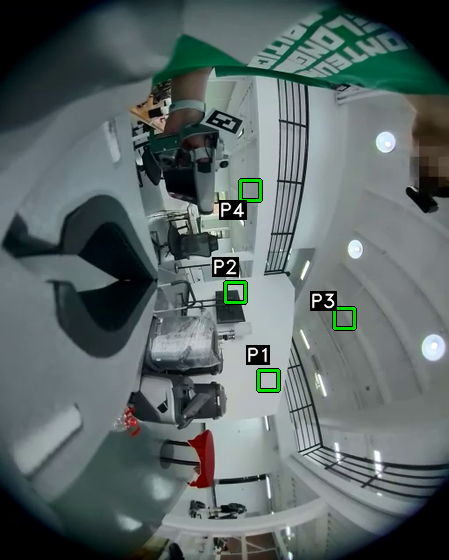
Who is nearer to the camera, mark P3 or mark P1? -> mark P1
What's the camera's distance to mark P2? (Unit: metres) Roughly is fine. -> 3.8
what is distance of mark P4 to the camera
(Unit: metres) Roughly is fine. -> 3.8
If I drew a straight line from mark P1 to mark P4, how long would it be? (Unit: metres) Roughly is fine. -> 5.2
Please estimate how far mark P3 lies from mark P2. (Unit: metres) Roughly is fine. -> 5.0
